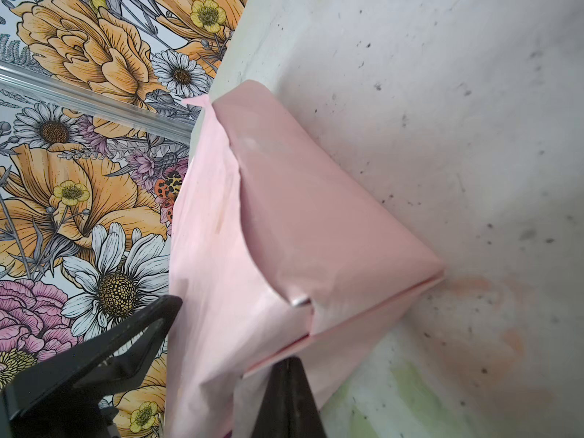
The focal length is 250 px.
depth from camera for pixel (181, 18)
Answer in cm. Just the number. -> 46.7
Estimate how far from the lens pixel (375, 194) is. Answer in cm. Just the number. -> 13.2
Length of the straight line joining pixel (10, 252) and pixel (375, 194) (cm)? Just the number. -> 75.9
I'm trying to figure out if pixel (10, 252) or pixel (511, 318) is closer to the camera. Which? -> pixel (511, 318)
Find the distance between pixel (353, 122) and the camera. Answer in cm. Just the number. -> 15.5
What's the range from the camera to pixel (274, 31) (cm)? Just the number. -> 28.5
